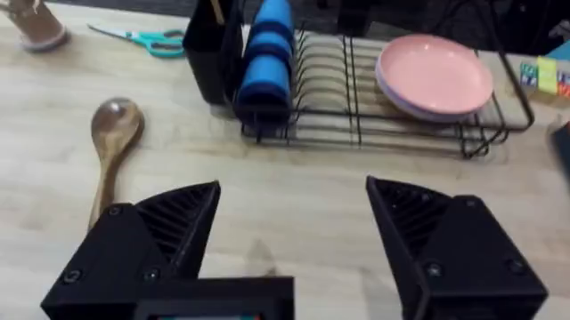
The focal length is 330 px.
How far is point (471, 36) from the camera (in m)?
2.199
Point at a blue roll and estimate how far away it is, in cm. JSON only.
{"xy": [265, 50], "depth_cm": 47.0}
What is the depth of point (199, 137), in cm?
49.1
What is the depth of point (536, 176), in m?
0.485
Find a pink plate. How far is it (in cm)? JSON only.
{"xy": [435, 76], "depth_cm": 54.8}
